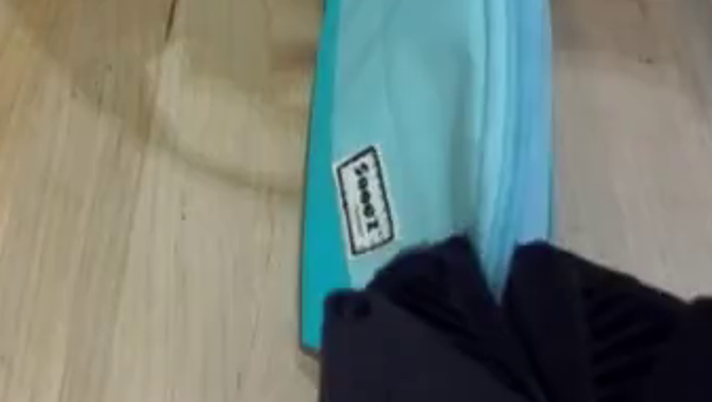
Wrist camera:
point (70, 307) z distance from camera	0.261 m
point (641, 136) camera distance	0.318 m
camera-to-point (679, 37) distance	0.347 m
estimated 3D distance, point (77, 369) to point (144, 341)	0.023 m
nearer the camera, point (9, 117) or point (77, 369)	point (77, 369)
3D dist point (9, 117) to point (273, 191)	0.111 m
